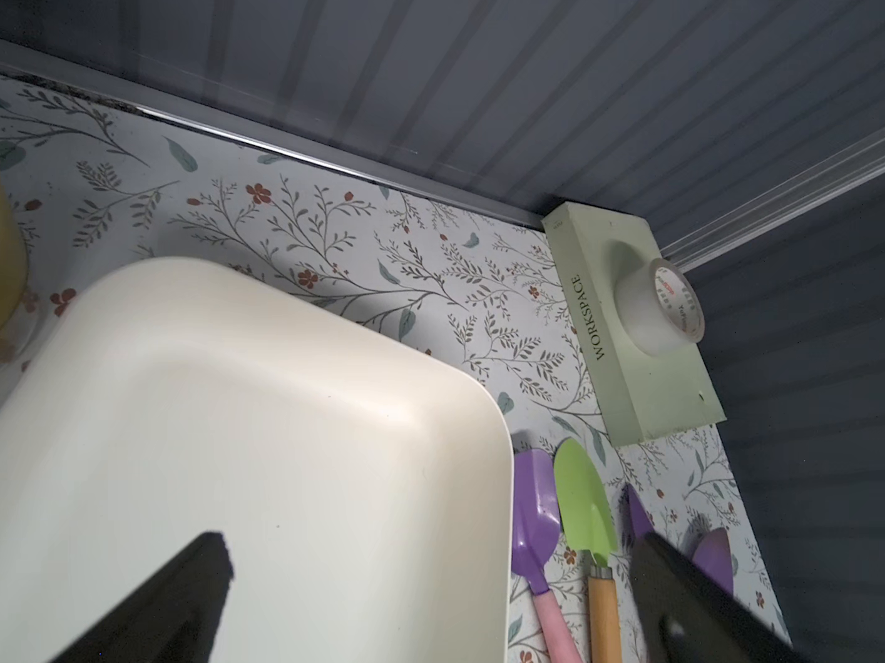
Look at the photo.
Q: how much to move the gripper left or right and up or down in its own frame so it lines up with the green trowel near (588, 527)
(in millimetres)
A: 147 mm right; 248 mm down
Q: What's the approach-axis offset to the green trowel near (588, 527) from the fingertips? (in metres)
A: 0.197 m
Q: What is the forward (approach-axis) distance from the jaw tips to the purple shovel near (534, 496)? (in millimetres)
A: 189 mm
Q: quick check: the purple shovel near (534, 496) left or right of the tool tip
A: right
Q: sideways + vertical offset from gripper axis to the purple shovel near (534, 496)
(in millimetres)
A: 91 mm right; 201 mm down
